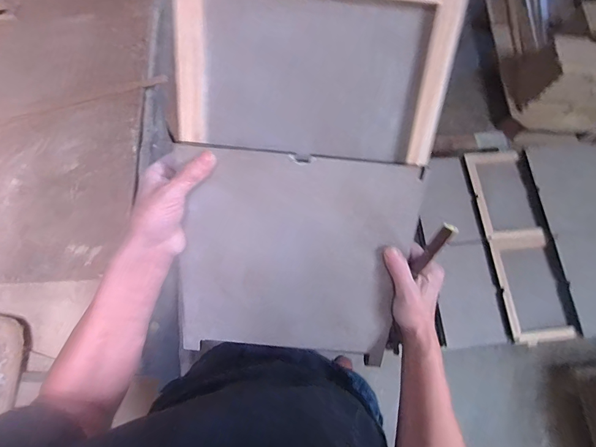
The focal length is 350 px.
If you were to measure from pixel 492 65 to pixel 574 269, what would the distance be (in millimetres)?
1071

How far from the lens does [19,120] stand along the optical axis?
79.6 cm

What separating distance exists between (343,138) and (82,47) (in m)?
0.818

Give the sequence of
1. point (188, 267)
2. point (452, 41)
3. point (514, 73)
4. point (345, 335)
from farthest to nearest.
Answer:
point (514, 73)
point (345, 335)
point (188, 267)
point (452, 41)

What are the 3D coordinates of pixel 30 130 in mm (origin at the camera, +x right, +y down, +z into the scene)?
(-606, -212, 794)

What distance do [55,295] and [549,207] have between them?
1.493 metres

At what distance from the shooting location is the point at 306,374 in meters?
0.500

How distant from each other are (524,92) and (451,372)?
1223 mm

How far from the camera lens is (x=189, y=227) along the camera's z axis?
403mm

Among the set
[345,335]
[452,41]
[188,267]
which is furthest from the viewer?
[345,335]

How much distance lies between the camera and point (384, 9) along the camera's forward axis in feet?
1.119

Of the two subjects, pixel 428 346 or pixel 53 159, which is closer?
pixel 428 346

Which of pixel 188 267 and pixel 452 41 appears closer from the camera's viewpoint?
pixel 452 41

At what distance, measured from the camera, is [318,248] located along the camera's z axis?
0.431m

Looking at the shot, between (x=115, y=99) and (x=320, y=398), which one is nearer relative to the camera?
(x=320, y=398)

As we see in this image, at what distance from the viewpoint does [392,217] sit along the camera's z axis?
16.21 inches

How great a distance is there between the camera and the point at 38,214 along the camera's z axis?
75.4 cm

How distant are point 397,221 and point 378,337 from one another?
0.173m

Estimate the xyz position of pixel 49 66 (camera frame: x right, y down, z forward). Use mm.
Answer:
(-596, -377, 840)

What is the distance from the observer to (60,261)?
723 mm

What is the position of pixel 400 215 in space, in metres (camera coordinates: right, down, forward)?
(0.121, -0.009, 0.409)

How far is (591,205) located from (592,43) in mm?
703

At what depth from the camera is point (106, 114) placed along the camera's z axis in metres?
0.811
